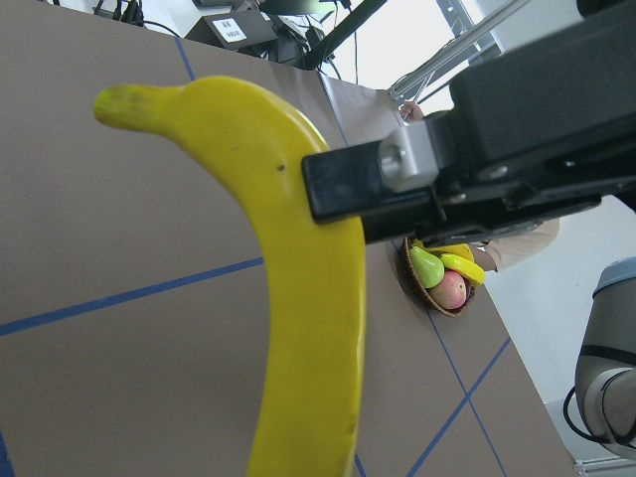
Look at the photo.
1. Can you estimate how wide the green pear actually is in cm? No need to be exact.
5 cm
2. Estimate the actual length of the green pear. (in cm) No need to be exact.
8 cm
